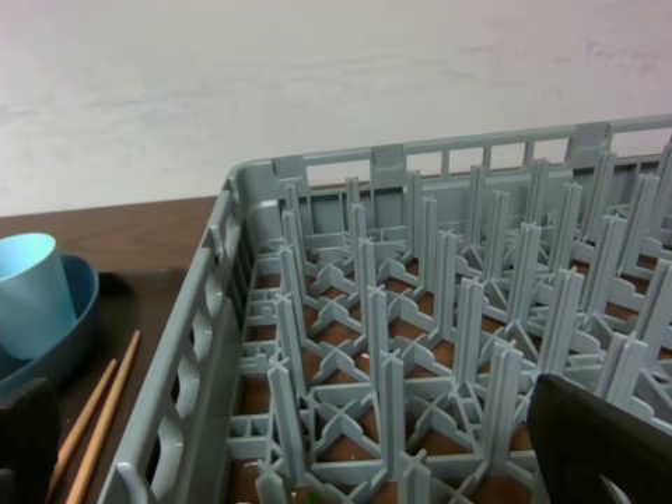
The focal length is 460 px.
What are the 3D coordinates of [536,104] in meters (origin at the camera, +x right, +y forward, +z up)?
(0.237, 0.558, 0.176)

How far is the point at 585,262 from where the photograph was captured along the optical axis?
0.422m

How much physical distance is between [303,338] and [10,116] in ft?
1.653

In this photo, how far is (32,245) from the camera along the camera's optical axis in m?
0.350

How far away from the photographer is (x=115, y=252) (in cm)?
50.1

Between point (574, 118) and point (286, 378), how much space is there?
508 millimetres

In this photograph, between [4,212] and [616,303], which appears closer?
[616,303]

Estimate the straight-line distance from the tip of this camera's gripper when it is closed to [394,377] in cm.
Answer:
15.6

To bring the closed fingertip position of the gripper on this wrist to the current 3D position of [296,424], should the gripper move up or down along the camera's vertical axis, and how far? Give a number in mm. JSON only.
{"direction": "down", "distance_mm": 59}

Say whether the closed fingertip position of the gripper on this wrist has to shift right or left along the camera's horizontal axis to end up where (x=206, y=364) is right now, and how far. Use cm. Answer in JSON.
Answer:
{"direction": "left", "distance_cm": 6.8}

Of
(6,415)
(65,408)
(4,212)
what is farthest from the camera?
(4,212)

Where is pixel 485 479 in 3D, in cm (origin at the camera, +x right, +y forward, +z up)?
(7.9, 24.9, -12.1)

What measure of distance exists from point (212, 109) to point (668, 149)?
1.527ft

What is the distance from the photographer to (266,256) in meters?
0.443

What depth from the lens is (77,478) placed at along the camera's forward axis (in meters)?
0.259

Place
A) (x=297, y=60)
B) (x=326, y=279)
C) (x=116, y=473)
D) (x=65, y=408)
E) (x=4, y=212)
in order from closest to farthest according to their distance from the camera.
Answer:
(x=116, y=473) → (x=65, y=408) → (x=326, y=279) → (x=297, y=60) → (x=4, y=212)

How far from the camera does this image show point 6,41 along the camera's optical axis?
1.647 ft

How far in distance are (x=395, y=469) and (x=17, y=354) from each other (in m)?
0.315

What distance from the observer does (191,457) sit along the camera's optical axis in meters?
0.215

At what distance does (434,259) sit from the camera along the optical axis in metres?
0.411

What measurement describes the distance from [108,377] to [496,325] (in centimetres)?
30.2

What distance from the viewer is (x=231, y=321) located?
1.066ft

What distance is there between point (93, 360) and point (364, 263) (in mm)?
232

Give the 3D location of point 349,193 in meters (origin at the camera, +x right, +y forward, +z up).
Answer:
(0.011, 0.420, 0.053)

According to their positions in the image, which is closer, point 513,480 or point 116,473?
point 116,473

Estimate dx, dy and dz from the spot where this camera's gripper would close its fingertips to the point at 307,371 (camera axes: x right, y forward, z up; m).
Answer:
(-0.013, 0.227, -0.050)

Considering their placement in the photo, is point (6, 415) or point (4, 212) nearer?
point (6, 415)
